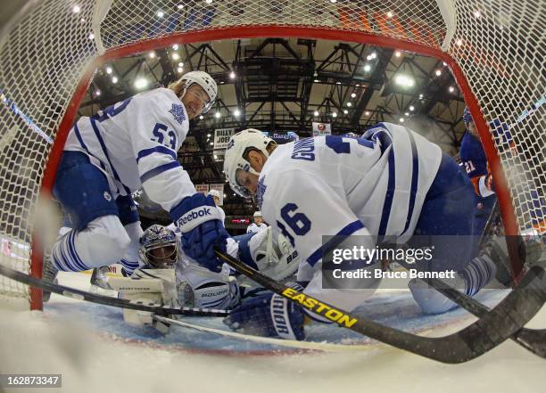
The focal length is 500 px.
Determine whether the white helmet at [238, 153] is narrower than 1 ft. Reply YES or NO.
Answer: YES.
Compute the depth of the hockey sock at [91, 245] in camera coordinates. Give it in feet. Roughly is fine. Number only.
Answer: 7
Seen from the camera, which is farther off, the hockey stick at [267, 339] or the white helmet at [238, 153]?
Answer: white helmet
